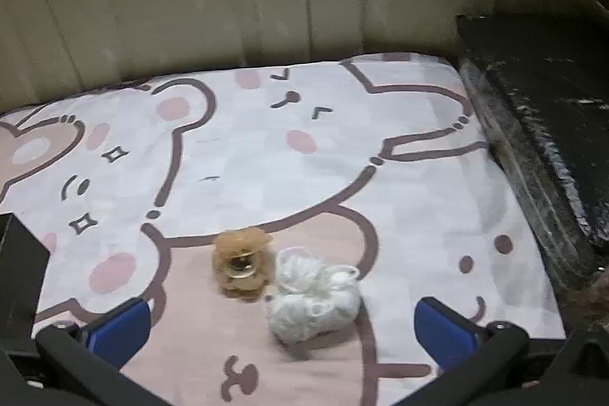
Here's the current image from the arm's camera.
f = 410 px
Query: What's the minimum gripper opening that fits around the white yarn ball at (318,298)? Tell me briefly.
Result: I'd estimate 0.060 meters.
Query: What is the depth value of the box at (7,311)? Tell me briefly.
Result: Close to 0.290 meters.
